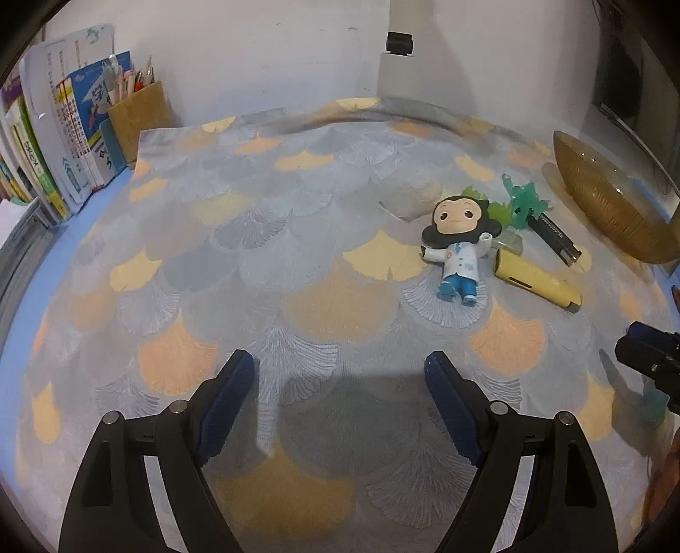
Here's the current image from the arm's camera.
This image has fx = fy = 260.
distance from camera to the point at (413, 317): 136 millimetres
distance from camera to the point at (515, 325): 130 millimetres
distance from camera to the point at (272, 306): 140 millimetres
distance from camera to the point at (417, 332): 130 millimetres
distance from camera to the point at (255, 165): 241 millimetres
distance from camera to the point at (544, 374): 110 millimetres
